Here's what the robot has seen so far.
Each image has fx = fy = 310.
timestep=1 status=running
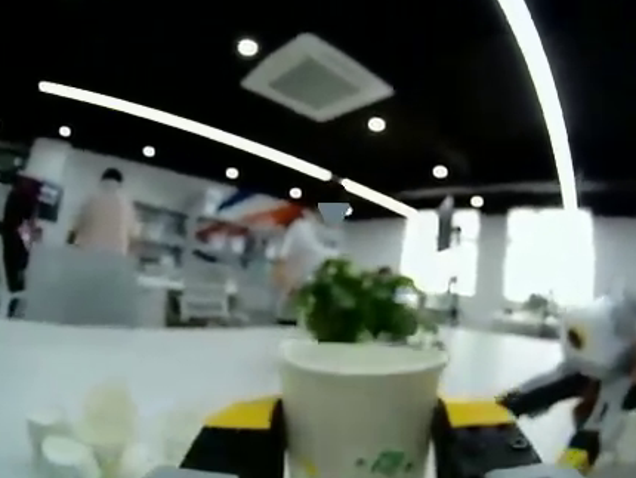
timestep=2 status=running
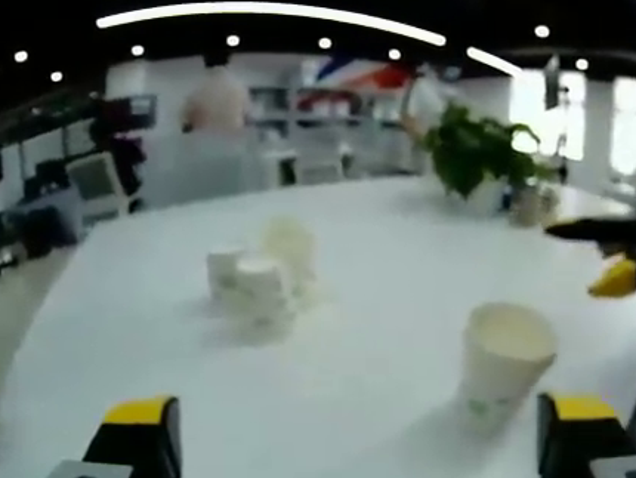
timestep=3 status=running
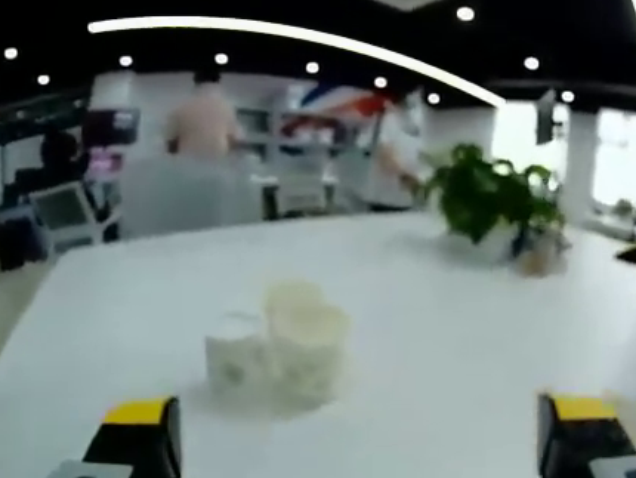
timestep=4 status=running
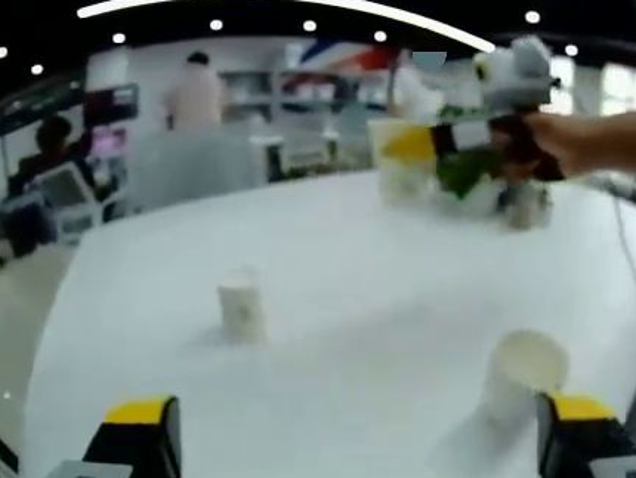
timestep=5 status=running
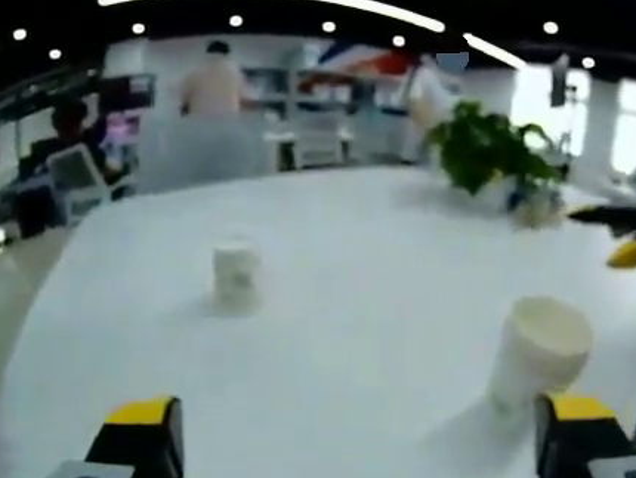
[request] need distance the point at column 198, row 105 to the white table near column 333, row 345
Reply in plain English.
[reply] The vector from the point at column 198, row 105 to the white table near column 333, row 345 has a length of 2.29 m.
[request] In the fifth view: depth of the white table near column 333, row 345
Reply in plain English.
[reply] The z-distance from the camera to the white table near column 333, row 345 is 0.32 m.
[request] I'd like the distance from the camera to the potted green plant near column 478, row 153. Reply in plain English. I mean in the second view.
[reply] The potted green plant near column 478, row 153 has a depth from the camera of 0.70 m.
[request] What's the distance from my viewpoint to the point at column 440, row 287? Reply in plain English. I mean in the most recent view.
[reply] The depth of the point at column 440, row 287 is 0.43 m.
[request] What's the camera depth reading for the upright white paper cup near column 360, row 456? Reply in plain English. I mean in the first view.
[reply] The upright white paper cup near column 360, row 456 appears at a camera distance of 0.08 m.
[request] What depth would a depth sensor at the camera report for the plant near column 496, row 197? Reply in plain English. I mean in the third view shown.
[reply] In camera coordinates, the plant near column 496, row 197 has a depth of 0.66 m.
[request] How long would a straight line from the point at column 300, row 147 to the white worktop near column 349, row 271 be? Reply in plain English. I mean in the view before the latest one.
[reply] The vector from the point at column 300, row 147 to the white worktop near column 349, row 271 has a length of 2.61 m.
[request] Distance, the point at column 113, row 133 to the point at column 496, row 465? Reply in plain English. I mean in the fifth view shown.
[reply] The estimated distance from the point at column 496, row 465 to the point at column 113, row 133 is 3.23 m.
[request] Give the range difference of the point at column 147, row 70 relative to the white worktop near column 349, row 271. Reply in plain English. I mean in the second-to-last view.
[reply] Relative to the camera, the point at column 147, row 70 is deeper than the white worktop near column 349, row 271 by 3.35 m.
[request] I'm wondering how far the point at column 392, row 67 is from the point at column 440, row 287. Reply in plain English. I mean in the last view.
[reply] The 3D distance between the point at column 440, row 287 and the point at column 392, row 67 comes to 6.34 m.
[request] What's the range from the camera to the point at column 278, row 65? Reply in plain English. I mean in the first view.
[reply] The estimated depth of the point at column 278, row 65 from the camera is 2.16 m.
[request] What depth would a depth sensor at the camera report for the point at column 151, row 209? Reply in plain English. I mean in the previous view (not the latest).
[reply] The point at column 151, row 209 has a depth from the camera of 1.00 m.
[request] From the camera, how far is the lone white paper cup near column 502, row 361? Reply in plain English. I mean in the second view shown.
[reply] The camera sees the lone white paper cup near column 502, row 361 at a depth of 0.16 m.
